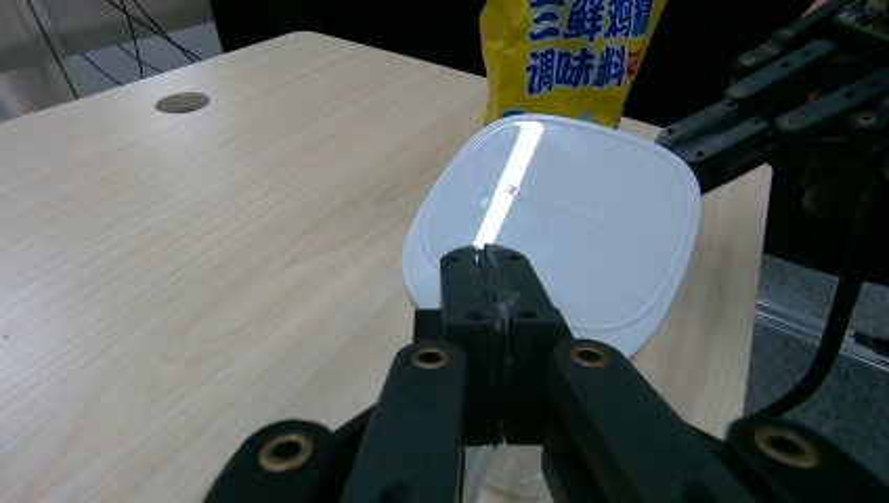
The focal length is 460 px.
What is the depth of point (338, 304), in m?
0.264
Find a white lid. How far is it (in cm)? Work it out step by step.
Location: (560, 189)
Edges: (429, 198), (688, 257)
Size in pixels = √((688 - 429)² + (257 - 198)²) = 266 px
Physical size ≈ 8.2 cm
Distance from the camera = focal length · physical size / size in pixels = 460 · 8.2 / 266 = 14.2 cm
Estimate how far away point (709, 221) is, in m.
0.354
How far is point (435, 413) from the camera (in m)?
0.060
